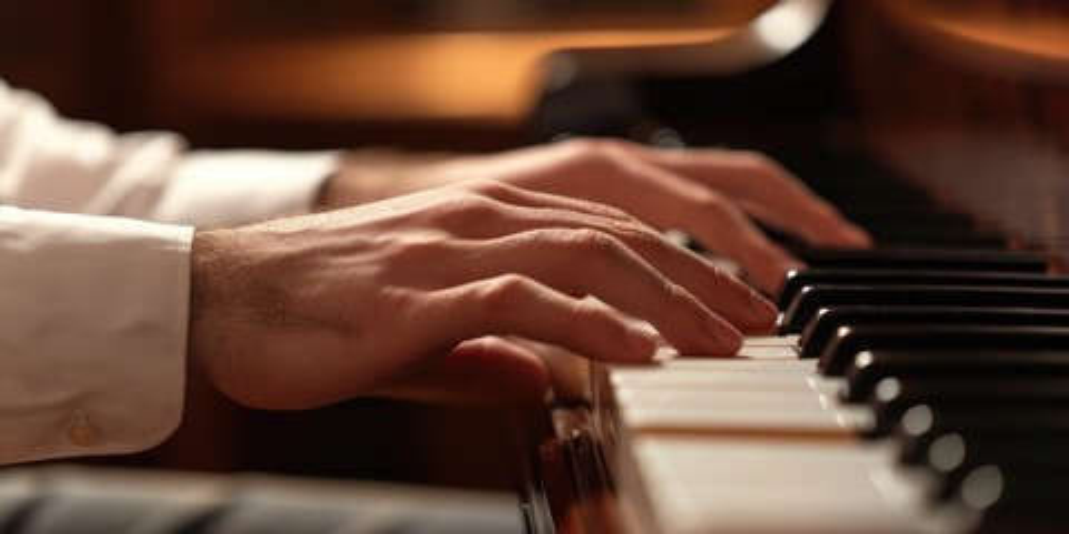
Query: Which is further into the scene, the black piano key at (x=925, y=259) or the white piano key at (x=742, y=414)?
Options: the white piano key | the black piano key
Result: the black piano key
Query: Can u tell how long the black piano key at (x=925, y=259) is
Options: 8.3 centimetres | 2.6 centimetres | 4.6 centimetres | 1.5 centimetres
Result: 8.3 centimetres
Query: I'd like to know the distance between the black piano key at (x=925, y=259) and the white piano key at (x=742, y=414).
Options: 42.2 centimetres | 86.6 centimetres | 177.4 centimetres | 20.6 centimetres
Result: 20.6 centimetres
